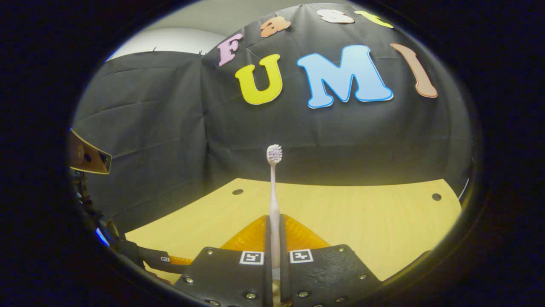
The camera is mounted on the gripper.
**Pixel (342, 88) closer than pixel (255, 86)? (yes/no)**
Yes.

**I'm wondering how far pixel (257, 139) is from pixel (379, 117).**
The direct distance between pixel (379, 117) and pixel (257, 139) works out to 614 millimeters.

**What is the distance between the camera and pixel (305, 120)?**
The estimated depth of pixel (305, 120) from the camera is 574 millimeters.

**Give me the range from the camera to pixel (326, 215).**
From the viewpoint of this photo, pixel (326, 215) is 355 millimeters away.

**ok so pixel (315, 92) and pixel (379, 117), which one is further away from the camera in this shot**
Comparing pixel (315, 92) with pixel (379, 117), the object at greater depth is pixel (315, 92).

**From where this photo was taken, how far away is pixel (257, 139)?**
As far as I can tell, pixel (257, 139) is 756 millimeters from the camera.

